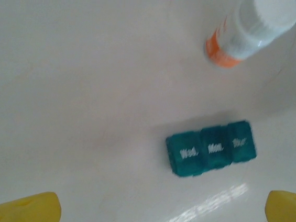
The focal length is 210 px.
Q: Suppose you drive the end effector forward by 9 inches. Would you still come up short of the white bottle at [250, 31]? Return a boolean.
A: False
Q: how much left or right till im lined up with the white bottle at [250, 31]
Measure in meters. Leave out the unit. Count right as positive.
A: 0.07
